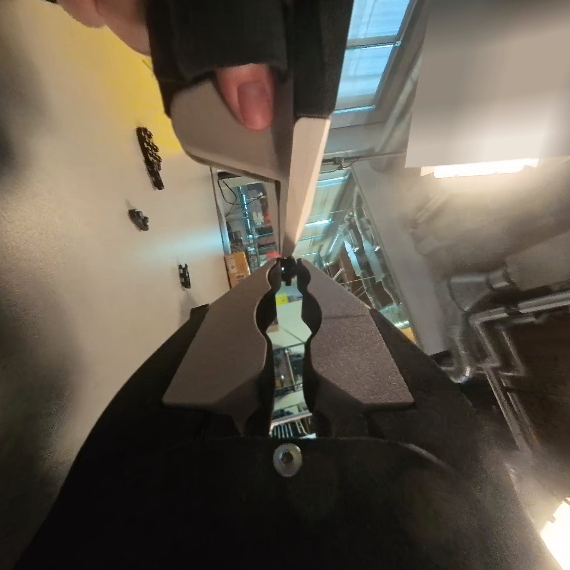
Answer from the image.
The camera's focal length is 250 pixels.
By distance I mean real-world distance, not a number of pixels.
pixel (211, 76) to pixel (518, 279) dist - 2.77 m.
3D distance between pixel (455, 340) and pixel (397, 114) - 2.60 m.
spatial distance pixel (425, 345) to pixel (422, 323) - 0.25 m.
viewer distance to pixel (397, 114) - 2.85 m.
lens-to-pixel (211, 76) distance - 0.09 m.
